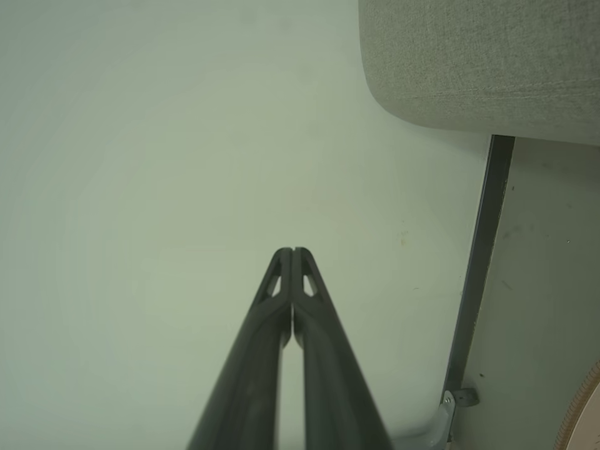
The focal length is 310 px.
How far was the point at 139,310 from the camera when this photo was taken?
0.64m

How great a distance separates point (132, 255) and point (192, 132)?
0.27 metres

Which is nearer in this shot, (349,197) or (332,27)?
(332,27)

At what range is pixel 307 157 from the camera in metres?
0.56

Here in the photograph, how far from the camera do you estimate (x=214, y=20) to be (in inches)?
18.65

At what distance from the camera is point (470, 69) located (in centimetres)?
21.7

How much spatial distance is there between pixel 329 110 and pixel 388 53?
210mm

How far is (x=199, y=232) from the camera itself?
0.59 m

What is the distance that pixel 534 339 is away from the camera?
574mm

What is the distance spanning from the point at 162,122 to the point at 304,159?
0.800ft

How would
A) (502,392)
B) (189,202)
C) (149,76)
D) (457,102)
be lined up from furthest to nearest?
1. (502,392)
2. (189,202)
3. (149,76)
4. (457,102)

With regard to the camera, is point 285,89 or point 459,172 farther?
point 459,172

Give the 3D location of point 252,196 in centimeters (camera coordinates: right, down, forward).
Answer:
(-8.9, -5.3, 57.8)

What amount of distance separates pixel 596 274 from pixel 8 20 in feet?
3.14

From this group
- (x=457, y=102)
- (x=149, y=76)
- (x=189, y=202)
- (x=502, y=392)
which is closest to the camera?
(x=457, y=102)

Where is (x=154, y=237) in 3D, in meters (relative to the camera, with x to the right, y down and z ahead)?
(-0.277, 0.023, 0.583)

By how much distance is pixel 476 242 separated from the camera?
2.208 ft

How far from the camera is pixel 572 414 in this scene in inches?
13.32

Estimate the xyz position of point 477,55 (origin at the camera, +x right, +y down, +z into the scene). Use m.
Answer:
(0.118, -0.113, 0.205)

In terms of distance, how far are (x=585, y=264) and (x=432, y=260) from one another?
0.27 metres

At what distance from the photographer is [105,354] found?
662 millimetres

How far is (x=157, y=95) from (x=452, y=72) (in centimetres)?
44.0

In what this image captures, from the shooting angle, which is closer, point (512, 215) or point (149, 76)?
point (149, 76)
